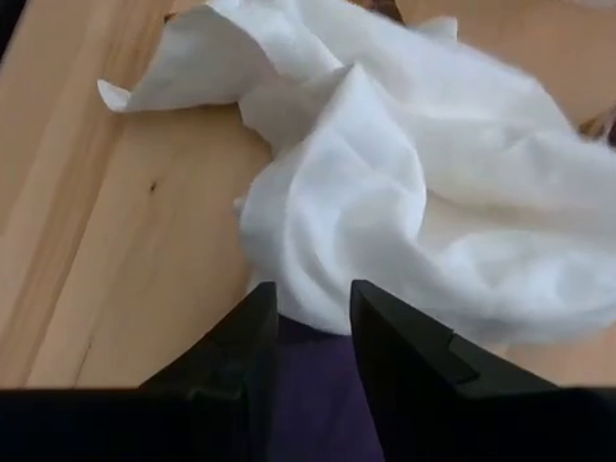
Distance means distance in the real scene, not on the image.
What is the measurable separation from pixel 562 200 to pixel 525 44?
125 mm

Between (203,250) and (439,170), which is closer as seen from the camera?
(439,170)

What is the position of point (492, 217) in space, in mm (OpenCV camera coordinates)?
(73, -5, 172)

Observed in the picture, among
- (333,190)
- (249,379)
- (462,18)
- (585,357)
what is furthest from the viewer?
(462,18)

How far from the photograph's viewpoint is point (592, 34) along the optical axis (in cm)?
24.5

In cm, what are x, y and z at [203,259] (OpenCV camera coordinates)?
(-5.8, 1.6, 22.5)

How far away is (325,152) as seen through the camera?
0.469 ft

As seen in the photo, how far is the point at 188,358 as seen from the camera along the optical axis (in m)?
0.065

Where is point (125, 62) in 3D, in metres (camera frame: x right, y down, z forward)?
(-0.110, -0.102, 0.241)

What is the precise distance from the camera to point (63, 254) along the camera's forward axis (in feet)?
0.737

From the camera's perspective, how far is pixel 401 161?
15.7 cm

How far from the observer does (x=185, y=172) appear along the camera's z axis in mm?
231

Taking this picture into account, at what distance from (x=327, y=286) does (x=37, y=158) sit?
0.197 metres

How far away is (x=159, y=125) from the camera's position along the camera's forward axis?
9.26 inches

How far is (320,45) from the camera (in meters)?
0.161

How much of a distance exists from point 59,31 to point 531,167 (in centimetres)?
27.0

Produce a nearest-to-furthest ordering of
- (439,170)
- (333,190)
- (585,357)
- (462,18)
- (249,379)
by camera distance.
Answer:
1. (249,379)
2. (333,190)
3. (439,170)
4. (585,357)
5. (462,18)

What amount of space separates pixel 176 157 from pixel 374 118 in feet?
0.418

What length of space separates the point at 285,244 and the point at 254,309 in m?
0.055

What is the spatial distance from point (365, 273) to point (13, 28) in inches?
10.57

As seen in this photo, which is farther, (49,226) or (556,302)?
(49,226)

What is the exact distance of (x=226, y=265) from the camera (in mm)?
224

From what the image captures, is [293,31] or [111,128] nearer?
[293,31]
